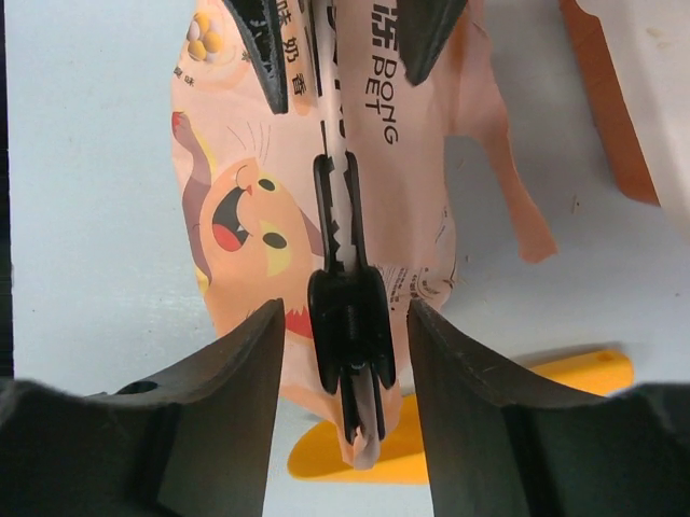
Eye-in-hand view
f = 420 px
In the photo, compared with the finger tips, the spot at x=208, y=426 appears lower.
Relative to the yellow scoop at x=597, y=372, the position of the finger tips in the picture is higher.
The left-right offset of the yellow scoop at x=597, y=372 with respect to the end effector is 161 millimeters right.
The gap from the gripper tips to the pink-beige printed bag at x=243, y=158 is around 77 millimeters.
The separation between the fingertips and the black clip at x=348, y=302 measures 16 millimeters.
